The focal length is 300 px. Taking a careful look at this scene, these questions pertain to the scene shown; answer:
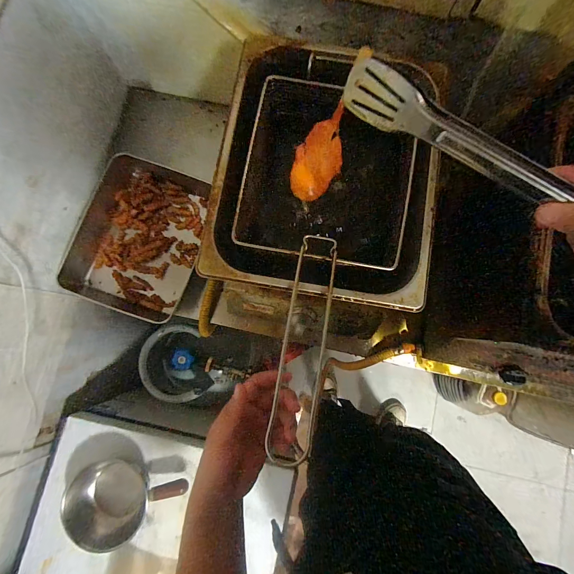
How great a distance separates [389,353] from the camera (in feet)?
1.939

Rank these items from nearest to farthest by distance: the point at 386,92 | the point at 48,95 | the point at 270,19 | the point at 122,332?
the point at 386,92 → the point at 270,19 → the point at 48,95 → the point at 122,332

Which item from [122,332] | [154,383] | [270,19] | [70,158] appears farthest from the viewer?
[122,332]

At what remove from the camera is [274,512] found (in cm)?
63.1

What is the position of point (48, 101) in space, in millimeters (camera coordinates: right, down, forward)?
(-427, -333, 530)

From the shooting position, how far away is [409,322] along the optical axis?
0.588 m

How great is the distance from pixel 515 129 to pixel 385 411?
1.173m

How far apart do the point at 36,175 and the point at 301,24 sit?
1.712 ft

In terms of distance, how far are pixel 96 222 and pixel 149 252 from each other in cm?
12.5

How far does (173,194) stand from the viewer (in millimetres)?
653

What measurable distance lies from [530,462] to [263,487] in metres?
1.309

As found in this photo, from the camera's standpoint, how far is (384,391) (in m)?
1.341

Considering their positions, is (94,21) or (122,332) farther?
(122,332)

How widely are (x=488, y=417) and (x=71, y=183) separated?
1703 millimetres

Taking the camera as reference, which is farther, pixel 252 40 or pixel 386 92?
pixel 252 40

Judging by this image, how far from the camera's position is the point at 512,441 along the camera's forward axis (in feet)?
4.248

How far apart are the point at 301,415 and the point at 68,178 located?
47.05 inches

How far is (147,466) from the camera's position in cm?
63.5

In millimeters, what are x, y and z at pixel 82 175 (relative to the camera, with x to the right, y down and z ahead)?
(-434, -237, 628)

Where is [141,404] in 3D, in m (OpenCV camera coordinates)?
(-0.389, 0.314, 0.793)

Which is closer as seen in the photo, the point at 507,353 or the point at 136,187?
the point at 507,353

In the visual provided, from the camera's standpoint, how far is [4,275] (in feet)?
1.625

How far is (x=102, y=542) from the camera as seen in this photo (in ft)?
1.801
